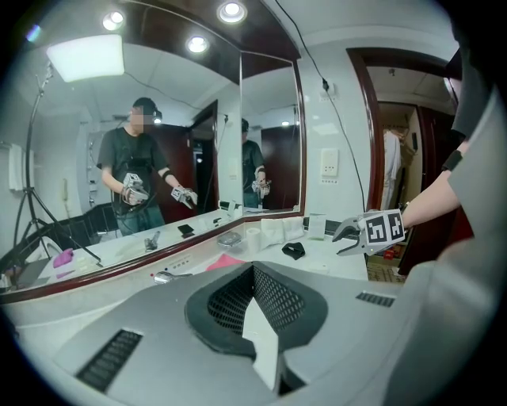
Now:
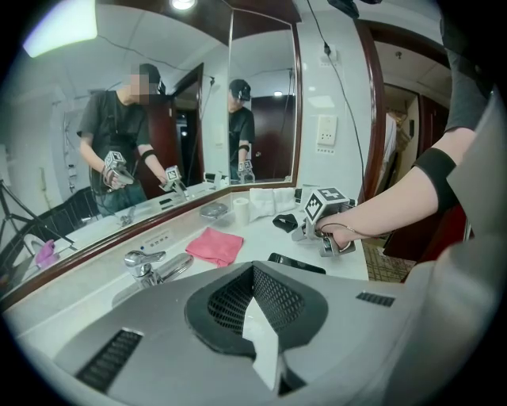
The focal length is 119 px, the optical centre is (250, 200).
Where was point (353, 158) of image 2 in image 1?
[354, 188]
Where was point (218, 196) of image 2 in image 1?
[232, 226]
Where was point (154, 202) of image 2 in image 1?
[173, 227]
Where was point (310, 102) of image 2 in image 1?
[313, 134]
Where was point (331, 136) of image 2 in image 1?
[334, 168]
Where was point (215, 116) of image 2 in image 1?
[229, 150]
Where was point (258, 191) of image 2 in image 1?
[269, 221]
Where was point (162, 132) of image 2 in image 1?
[179, 161]
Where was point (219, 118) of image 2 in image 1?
[233, 153]
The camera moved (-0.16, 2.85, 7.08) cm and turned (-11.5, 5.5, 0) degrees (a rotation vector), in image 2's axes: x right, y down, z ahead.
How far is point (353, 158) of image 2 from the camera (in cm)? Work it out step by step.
Match in image 1: (354, 188)
Lens distortion: too large to triangulate
Estimated depth ≈ 46.0 cm
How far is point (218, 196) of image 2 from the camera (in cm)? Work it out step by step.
Match in image 1: (232, 226)
Lens distortion: small
With the camera's turn undone = (232, 226) rotated by (11.5, -5.5, 0) degrees = (221, 202)
Shift in y = 202 − 196 = 6 px, too small to triangulate
Estimated depth ≈ 50.3 cm
